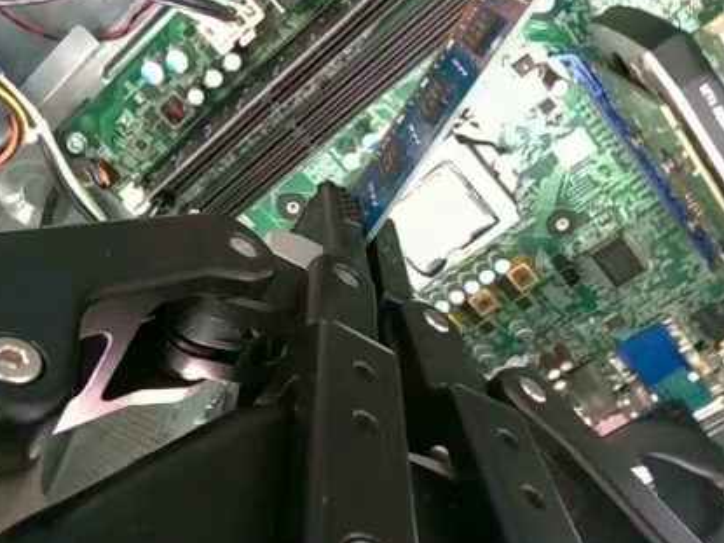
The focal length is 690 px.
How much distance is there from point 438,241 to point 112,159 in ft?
0.43

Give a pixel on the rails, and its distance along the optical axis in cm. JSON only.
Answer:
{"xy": [313, 60], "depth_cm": 23.8}

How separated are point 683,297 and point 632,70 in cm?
13.1

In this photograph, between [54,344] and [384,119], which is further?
[384,119]

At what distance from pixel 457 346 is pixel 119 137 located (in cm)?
17.6

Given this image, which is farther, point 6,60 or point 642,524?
point 6,60

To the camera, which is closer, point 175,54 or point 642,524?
point 642,524

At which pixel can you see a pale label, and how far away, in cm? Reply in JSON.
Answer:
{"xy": [450, 75], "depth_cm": 15.5}

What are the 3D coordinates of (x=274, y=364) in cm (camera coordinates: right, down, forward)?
(-1.4, 1.5, 11.2)

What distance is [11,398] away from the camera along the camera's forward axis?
2.65 inches

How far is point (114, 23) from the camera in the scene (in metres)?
0.24

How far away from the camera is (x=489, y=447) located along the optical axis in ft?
0.31

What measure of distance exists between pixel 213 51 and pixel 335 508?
0.659 ft

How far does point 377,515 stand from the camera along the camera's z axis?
0.238 feet

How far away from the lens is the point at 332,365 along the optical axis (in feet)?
0.30

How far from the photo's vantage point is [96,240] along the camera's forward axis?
9.7 centimetres

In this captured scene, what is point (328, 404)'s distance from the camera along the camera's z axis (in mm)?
85

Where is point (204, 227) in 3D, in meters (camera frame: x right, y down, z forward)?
(-0.027, -0.007, 0.115)

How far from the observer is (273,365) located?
11.2 cm
